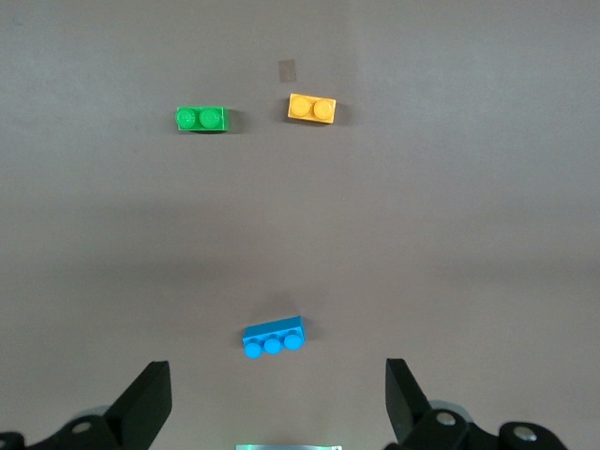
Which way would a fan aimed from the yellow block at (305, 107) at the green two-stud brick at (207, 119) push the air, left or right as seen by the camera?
left
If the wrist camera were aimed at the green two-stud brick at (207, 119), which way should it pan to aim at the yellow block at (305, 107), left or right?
right
